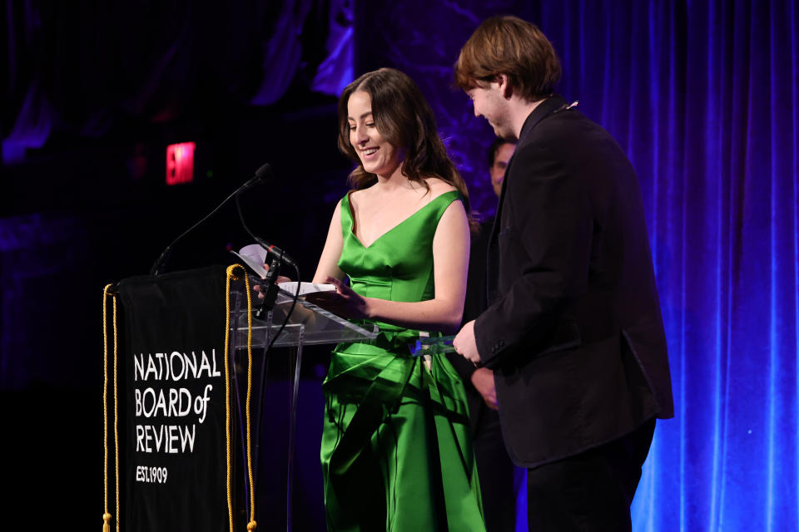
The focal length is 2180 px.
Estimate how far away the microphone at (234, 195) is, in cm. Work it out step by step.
Edge pixels: (150, 273), (269, 163)
True size parallel to the image plane ≈ 35.8 cm
Size in pixels = √((269 − 150)² + (273 − 163)²) = 162 px
Distance from the camera = focal length × true size / size in pixels = 2180 × 35.8 / 162 = 481.8 cm
